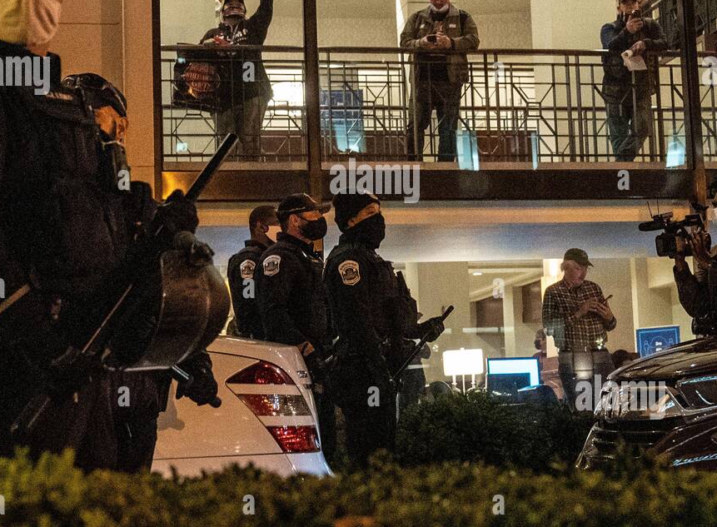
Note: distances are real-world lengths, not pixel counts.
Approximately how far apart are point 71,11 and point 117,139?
7.12m

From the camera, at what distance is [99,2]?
9634 mm

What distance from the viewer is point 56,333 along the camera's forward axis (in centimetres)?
253

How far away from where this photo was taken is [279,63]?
427 inches

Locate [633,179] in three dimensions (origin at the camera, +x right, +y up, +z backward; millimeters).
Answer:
(2336, 714, -10585)

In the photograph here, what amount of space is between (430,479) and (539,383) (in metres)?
7.76

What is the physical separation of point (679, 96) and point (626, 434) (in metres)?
6.94

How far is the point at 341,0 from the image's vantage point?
1398 cm

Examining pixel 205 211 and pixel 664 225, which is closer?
pixel 664 225

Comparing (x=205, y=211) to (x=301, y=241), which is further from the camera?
(x=205, y=211)

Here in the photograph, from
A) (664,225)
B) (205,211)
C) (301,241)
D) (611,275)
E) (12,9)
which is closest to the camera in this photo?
(12,9)

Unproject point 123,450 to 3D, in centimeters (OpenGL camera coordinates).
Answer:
(-55, -44, -296)

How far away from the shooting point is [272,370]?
4.37 meters

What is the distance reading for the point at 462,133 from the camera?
36.3 feet

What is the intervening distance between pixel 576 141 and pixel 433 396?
20.2ft

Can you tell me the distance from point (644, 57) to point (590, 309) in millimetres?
3195

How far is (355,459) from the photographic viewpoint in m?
5.55

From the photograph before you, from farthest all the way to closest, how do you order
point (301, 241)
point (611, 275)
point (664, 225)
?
point (611, 275), point (664, 225), point (301, 241)

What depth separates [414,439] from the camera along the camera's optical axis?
6.60 meters

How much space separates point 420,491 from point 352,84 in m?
9.85

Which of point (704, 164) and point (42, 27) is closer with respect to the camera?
point (42, 27)

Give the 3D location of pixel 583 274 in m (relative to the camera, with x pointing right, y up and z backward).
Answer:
(1.62, -0.08, -8.99)

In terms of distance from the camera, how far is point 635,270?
12.3 meters
